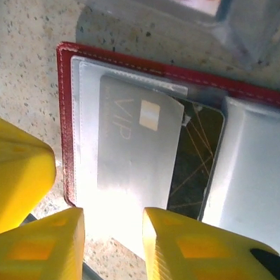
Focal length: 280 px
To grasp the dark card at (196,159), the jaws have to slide right.
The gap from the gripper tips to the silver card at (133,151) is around three centimetres.
